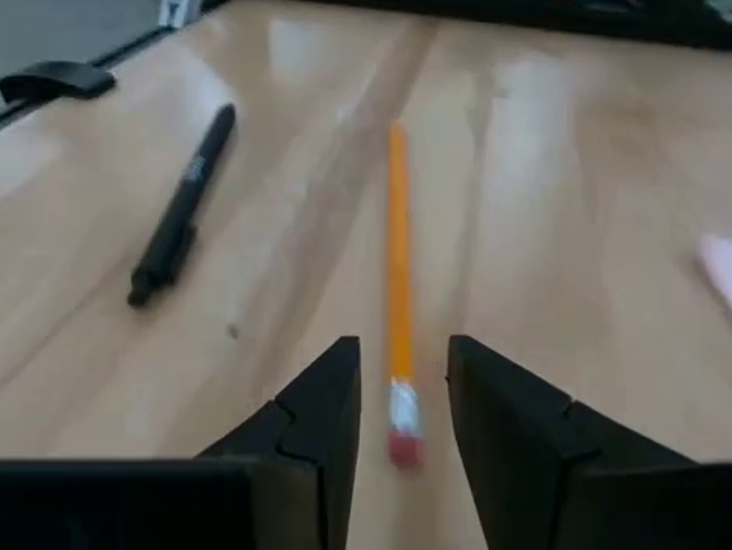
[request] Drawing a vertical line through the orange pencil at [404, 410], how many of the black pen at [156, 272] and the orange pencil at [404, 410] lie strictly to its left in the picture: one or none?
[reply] One.
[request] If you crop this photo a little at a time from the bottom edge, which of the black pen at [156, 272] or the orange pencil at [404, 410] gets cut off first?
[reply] The orange pencil.
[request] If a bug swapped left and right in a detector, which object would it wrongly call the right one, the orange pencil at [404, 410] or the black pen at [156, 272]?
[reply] The black pen.
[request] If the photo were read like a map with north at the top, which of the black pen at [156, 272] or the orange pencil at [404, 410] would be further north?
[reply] The black pen.
